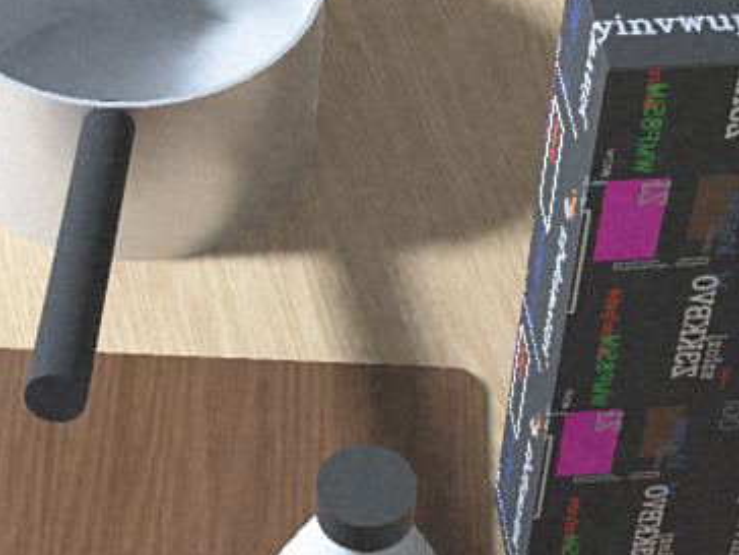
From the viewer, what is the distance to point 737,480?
0.79 meters

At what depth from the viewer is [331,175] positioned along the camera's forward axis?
3.251ft

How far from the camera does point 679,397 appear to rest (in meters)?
0.75

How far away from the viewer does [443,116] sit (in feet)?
3.35

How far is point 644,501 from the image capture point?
0.79m

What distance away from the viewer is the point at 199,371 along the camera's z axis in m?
0.91

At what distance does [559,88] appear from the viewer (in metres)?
0.70
